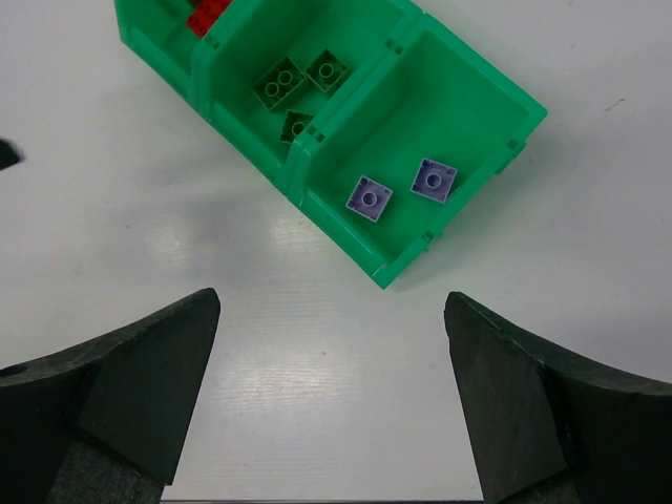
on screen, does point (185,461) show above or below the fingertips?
below
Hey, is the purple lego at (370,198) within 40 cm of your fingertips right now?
yes
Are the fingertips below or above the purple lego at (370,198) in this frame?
below
